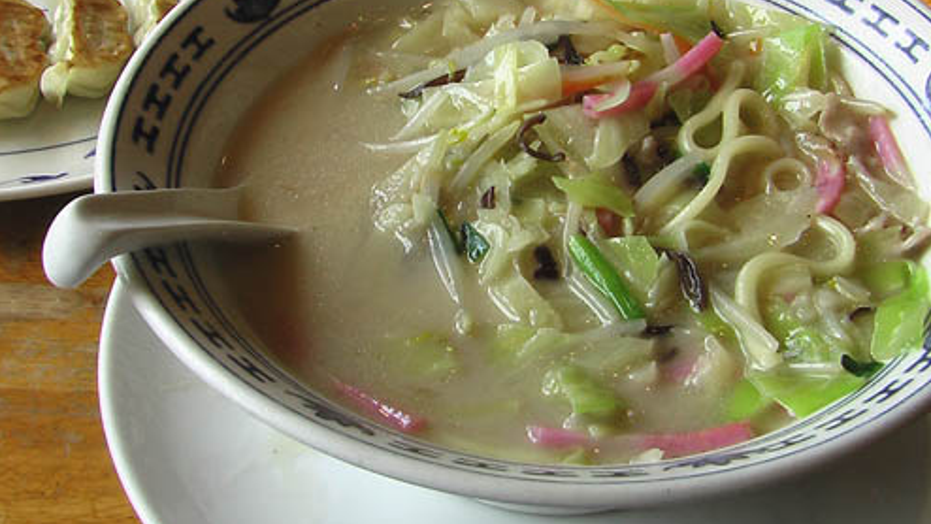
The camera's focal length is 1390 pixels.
Looking through the camera, the champon noodles near <581, 225> is about 0.342 m away.
For the sliced carrot near <600, 2> versus the white ceramic spoon near <142, 227>, the deeper object is the sliced carrot.
Relative to the camera, the gyoza dumpling near <6, 59> sits at a depth of 0.461 m.
In this image, the depth of the spot at pixel <321, 506> is roughly 0.309 m.
In the real scene, the spot at pixel <347, 327> and the champon noodles near <581, 225> are separated by 0.063 m, point to point.
The estimated depth of the spot at pixel <347, 327> from the camera is 0.332 m.
A straight line from the white ceramic spoon near <142, 227> to the gyoza dumpling near <6, 59> would be 0.189 m long.
The range from the camera to the spot at pixel <498, 176> is 0.355 m.
